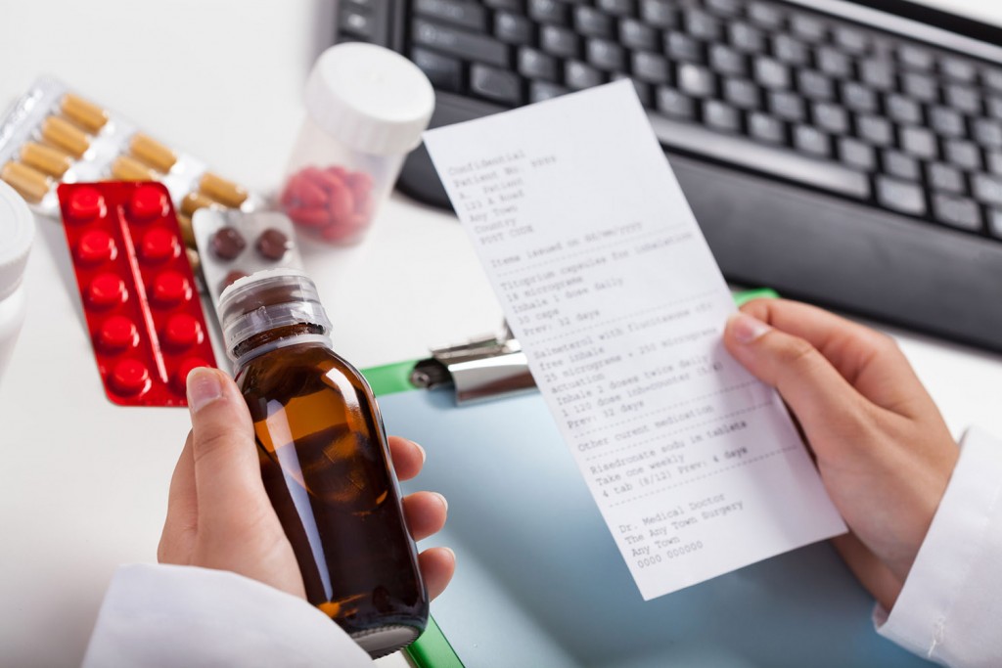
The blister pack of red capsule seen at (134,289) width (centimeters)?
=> 4.3
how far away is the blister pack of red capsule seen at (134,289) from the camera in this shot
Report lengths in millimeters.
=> 603
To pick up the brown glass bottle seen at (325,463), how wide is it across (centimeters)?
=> 4.1
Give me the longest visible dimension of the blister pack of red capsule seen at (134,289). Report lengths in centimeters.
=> 8.9
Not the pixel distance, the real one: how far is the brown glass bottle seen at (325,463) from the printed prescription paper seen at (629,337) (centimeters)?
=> 16.3
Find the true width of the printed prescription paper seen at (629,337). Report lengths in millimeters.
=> 82
